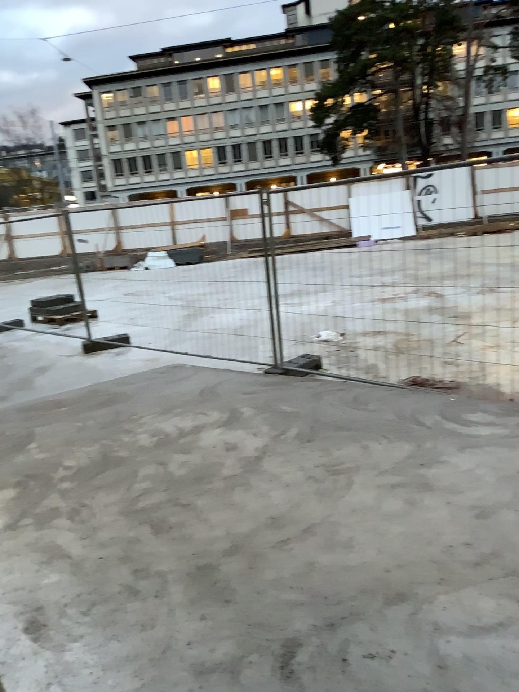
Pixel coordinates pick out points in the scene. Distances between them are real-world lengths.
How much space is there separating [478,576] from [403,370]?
284 centimetres

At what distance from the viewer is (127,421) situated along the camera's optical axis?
480cm

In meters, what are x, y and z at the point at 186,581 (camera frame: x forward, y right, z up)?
(2.37, -0.30, -1.00)

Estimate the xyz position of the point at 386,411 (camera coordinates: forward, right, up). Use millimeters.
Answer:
(4320, 966, -546)

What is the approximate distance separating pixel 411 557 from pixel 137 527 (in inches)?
53.7

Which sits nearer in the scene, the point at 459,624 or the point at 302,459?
the point at 459,624

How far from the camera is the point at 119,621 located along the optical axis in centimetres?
215

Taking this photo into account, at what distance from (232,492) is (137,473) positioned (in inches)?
30.3

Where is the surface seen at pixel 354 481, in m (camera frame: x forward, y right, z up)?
(3.17, 0.53, -0.79)

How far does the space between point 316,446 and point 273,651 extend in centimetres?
193

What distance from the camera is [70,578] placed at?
250 cm

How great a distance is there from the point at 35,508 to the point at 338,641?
6.90ft

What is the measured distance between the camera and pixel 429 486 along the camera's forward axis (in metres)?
2.99

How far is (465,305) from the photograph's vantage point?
4.37 meters

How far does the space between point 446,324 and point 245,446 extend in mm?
1877

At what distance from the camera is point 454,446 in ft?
11.5

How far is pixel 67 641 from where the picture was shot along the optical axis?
208cm

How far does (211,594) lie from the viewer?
226 cm

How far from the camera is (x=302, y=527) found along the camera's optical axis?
2.73 metres
